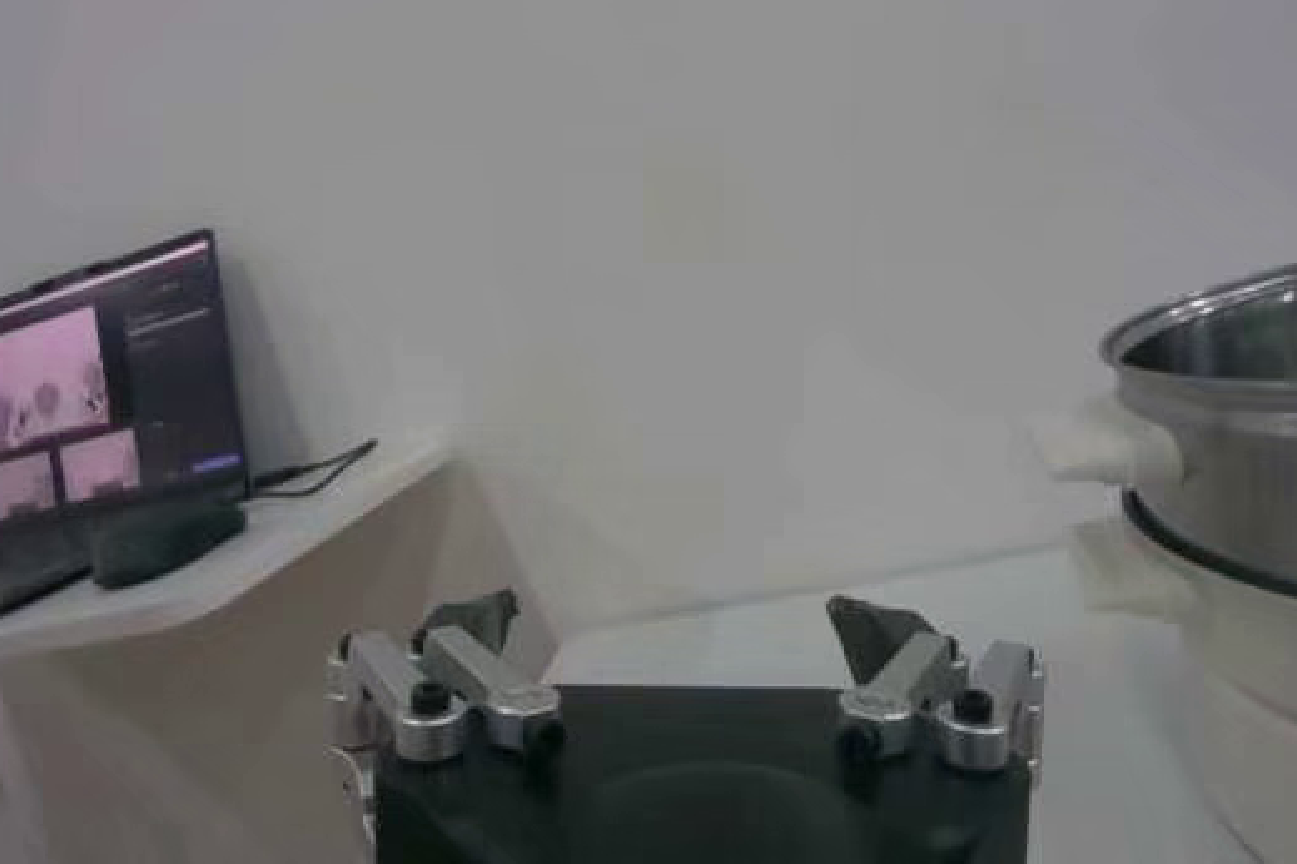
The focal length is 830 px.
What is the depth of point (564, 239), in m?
0.724
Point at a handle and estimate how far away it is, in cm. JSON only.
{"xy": [1102, 447], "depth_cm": 32.8}
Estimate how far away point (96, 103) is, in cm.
80.0
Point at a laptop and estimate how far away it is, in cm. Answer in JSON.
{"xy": [88, 359], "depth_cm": 81.1}
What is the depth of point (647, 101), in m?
0.688
